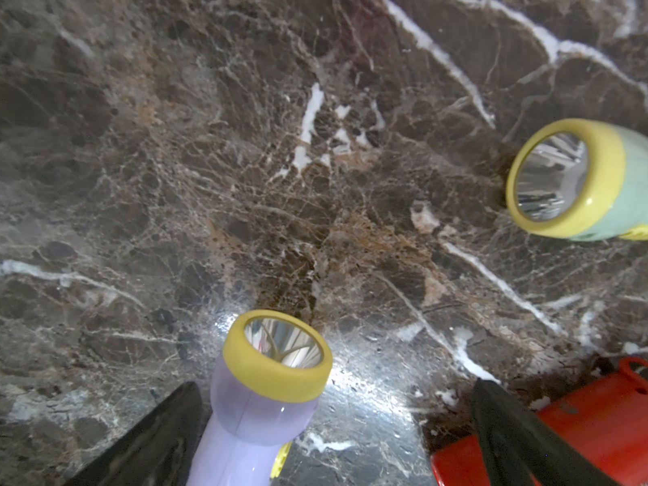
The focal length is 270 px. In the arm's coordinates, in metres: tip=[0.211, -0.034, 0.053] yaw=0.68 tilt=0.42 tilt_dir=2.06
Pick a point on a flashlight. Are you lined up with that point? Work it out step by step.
Flashlight: pixel (594, 184)
Where the gripper would land: (332, 375)
Offset right in the picture: about 0.096 m
Offset up in the picture: about 0.070 m
Picture right, in the arm's axes = (cos(yaw), sin(yaw)) = (cos(0.68), sin(0.68)) = (0.778, 0.629)
Picture up, in the arm's axes = (-sin(yaw), cos(yaw)) = (-0.629, 0.778)
Move = offset right * picture right + offset up * picture up = 0.096 * (0.778, 0.629) + 0.070 * (-0.629, 0.778) = (0.031, 0.115) m
New position = tip + move = (0.211, -0.034) + (0.031, 0.115) = (0.242, 0.081) m
Distance to move = sqrt(0.031^2 + 0.115^2) = 0.119 m
Lined up (within 0.02 m)? 0.119 >= 0.02, so no
